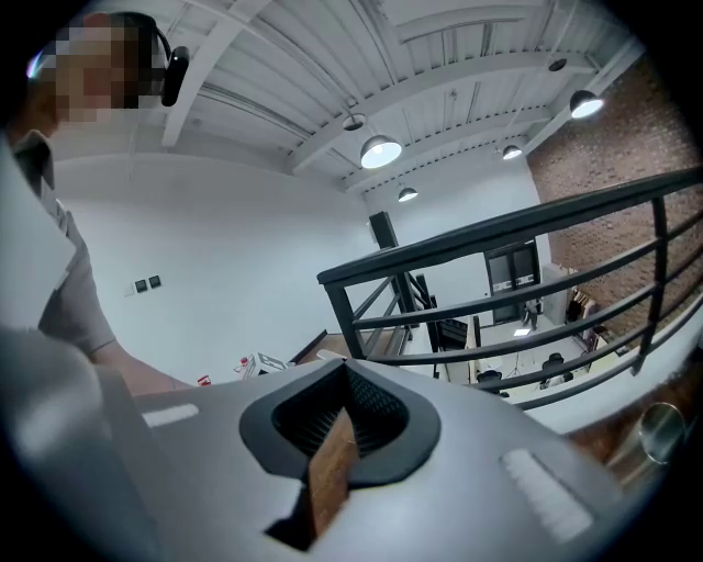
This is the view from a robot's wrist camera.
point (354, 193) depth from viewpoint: 15 feet
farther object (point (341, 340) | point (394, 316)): Point (341, 340)
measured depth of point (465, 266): 16 feet
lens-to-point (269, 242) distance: 6 feet
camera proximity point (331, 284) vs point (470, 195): Point (331, 284)
